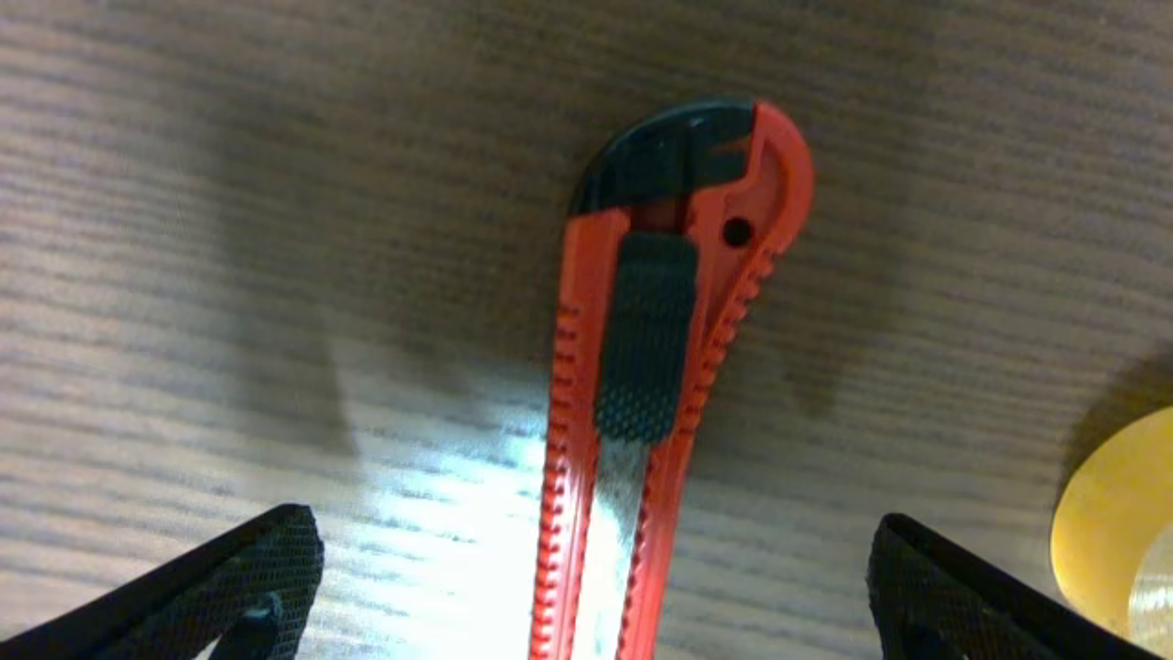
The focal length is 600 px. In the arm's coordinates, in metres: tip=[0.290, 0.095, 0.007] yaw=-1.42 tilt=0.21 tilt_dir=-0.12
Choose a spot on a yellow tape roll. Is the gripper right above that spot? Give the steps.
Yellow tape roll: pixel (1113, 516)
Where the gripper would land: (582, 507)
Gap right in the image ≈ 0.101 m
Gap up in the image ≈ -0.004 m
Image right, in the arm's axes = (cos(yaw), sin(yaw)) = (cos(-1.42), sin(-1.42)) = (0.150, -0.989)
Image up, in the arm's axes = (-sin(yaw), cos(yaw)) = (0.989, 0.150)
Move = gap right * image right + gap up * image up = 0.101 * (0.150, -0.989) + (-0.004) * (0.989, 0.150) = (0.011, -0.100) m
Goal = tip + move = (0.290, 0.095) + (0.011, -0.100) = (0.301, -0.005) m
Distance to move = sqrt(0.011^2 + (-0.100)^2) = 0.101 m
Lined up (within 0.02 m)? 0.101 >= 0.02, so no
